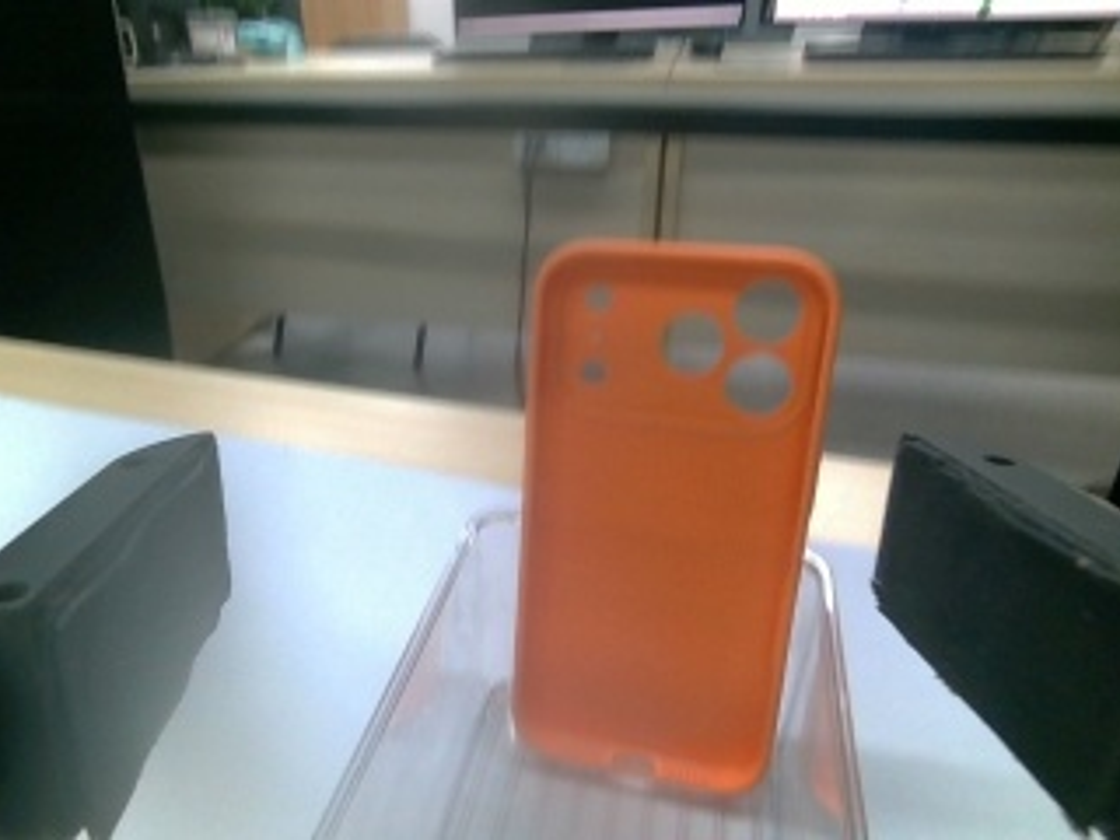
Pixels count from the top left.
the phone case grip opening: 7.6 cm
the phone case depth from viewpoint: 19.9 cm
